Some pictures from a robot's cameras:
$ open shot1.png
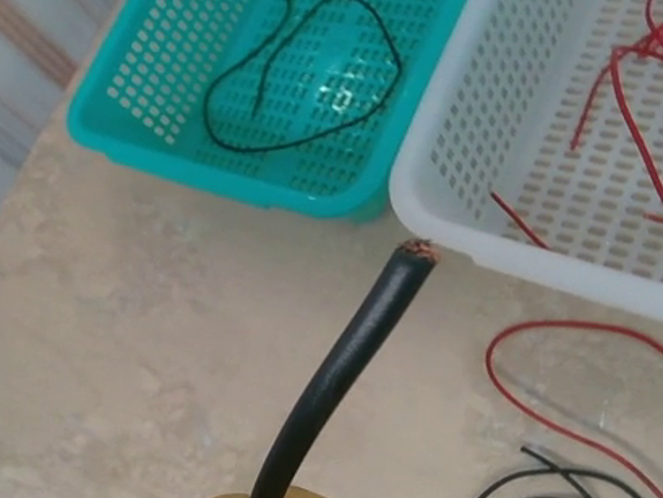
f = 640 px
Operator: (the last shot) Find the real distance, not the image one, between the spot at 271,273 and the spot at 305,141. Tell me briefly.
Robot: 107 mm or so.
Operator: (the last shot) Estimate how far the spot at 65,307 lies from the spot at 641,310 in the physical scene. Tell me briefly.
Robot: It comes to 443 mm.
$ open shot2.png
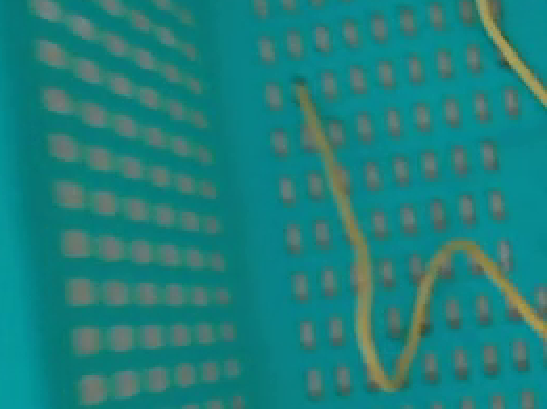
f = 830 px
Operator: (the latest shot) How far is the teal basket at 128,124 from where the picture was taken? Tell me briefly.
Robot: Maybe 215 mm.
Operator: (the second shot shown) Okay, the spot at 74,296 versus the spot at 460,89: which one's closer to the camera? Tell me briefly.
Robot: The spot at 74,296 sits closer.
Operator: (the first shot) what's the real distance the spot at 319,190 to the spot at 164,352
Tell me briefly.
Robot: They're about 177 mm apart.
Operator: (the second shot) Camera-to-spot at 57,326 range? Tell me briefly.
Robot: That's 172 mm.
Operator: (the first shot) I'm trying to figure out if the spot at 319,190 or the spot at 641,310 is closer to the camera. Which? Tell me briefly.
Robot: The spot at 641,310 is closer.
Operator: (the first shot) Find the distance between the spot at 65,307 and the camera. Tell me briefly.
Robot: Depth: 541 mm.
